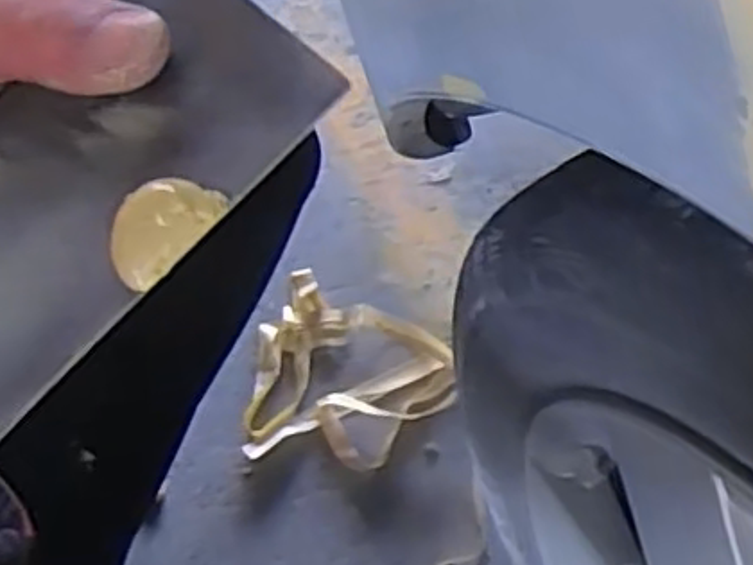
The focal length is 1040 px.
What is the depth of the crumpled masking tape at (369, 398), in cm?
83.0
